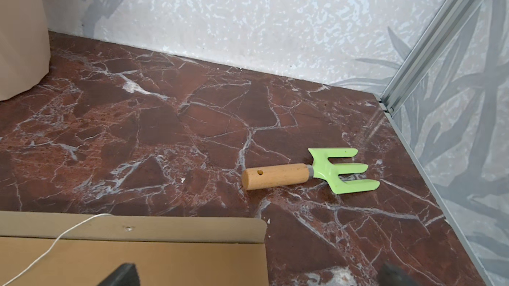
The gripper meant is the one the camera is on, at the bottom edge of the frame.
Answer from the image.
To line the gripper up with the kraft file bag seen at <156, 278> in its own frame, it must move 10 centimetres down.
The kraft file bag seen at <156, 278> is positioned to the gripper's left.
